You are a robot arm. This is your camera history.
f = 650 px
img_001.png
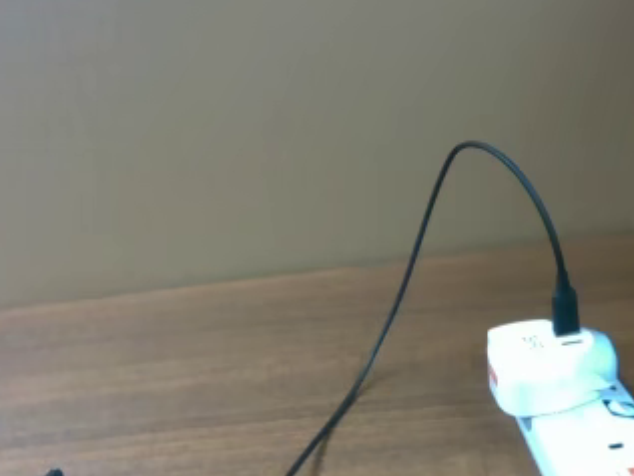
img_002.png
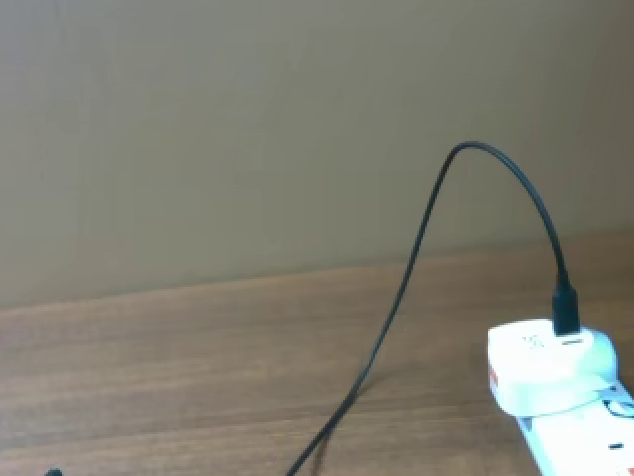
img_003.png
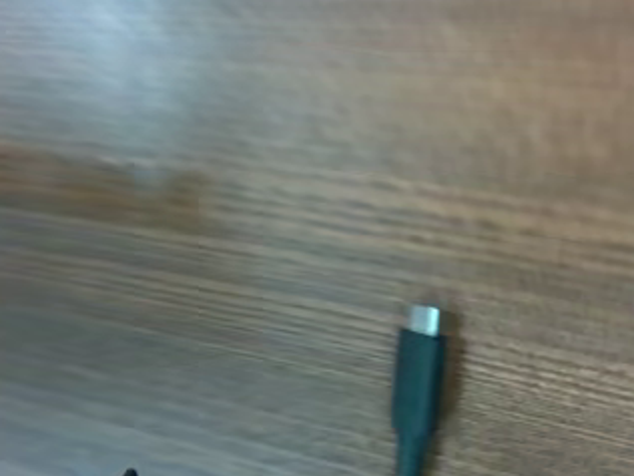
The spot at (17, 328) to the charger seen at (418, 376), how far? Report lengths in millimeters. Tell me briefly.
Close to 119 millimetres.
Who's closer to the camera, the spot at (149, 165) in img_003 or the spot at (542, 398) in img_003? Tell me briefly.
The spot at (542, 398) in img_003 is nearer the lens.
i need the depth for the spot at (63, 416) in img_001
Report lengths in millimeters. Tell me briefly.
Close to 476 millimetres.
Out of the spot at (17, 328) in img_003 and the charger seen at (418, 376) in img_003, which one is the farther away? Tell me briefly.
The spot at (17, 328) in img_003, by depth.
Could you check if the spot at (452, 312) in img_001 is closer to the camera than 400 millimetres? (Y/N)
N
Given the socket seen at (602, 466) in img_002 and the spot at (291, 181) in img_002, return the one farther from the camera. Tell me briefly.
The spot at (291, 181) in img_002, by depth.
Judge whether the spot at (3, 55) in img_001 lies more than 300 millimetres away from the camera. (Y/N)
Y
